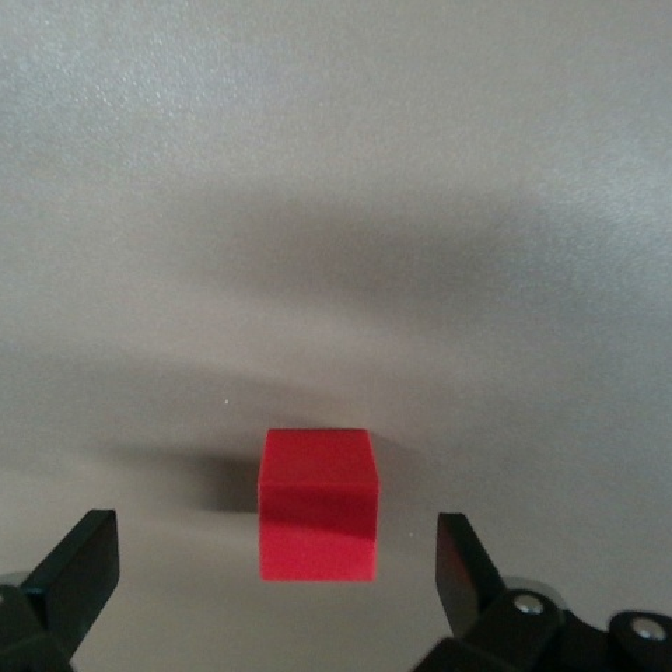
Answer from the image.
Input: What width must the gripper clear to close on the red cube near column 319, row 504?
Options: 33 millimeters | 98 millimeters | 57 millimeters | 19 millimeters
Output: 33 millimeters
Input: The red cube near column 319, row 504 length?
Options: 21 millimeters | 69 millimeters | 31 millimeters | 46 millimeters
Output: 46 millimeters
